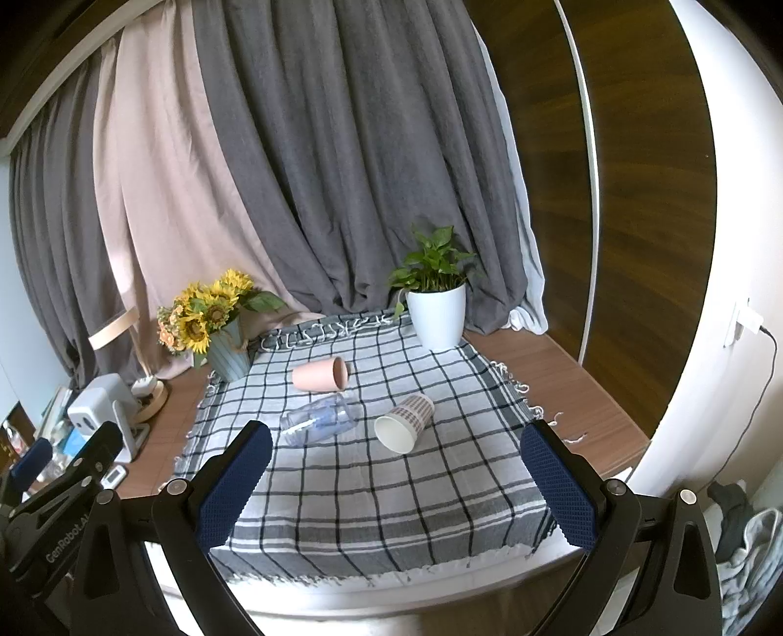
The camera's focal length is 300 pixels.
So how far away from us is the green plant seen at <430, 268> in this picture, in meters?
0.630 m
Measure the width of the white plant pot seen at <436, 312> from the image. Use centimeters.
11.8 cm
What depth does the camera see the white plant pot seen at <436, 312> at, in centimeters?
64.3 cm
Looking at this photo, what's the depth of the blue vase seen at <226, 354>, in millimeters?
674 mm
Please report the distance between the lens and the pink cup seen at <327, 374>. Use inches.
23.3 in
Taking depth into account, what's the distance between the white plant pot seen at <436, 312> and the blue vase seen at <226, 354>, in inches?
20.6 in
